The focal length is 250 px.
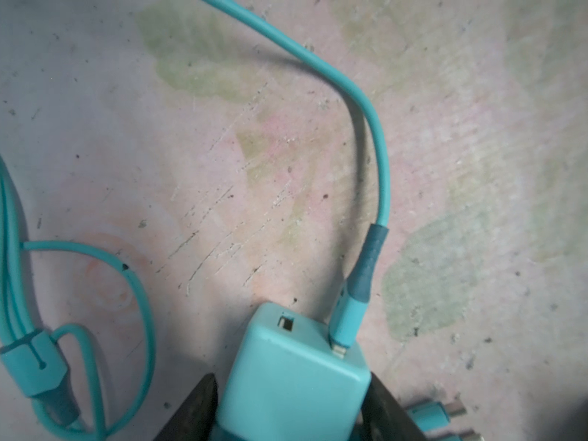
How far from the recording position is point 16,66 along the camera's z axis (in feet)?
0.340

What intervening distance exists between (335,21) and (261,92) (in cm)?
3.3

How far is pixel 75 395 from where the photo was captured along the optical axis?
106 millimetres

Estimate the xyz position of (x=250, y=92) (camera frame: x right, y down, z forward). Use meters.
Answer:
(-0.017, -0.044, 0.095)

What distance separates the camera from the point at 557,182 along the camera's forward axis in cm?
8.6

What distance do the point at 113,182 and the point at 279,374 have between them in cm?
9.6

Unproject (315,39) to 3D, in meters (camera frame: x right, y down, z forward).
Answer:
(0.007, -0.059, 0.092)

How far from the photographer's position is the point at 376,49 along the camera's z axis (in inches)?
3.55

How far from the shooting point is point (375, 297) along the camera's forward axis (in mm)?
92

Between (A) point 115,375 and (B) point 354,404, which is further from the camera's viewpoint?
(A) point 115,375

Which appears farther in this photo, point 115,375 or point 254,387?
point 115,375

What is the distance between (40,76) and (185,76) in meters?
0.063

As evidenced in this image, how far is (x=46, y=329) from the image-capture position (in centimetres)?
10.7

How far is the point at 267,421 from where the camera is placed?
0.225 feet

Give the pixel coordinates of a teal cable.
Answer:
[380, 153]

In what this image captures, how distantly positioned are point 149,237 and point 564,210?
0.496ft

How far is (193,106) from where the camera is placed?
9.7cm
